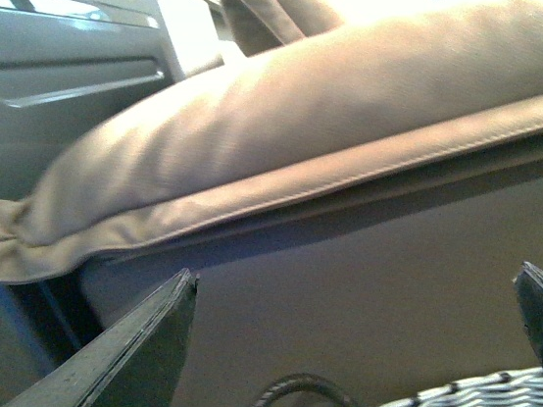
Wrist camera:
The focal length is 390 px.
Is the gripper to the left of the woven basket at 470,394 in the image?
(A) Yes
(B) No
A
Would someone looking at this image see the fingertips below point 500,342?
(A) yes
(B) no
B
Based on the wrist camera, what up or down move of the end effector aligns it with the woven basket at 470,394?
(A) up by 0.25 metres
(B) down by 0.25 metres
B
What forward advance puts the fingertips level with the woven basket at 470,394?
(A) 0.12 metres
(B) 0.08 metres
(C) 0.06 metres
A
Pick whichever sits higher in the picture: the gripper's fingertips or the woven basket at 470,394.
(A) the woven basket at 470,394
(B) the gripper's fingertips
B
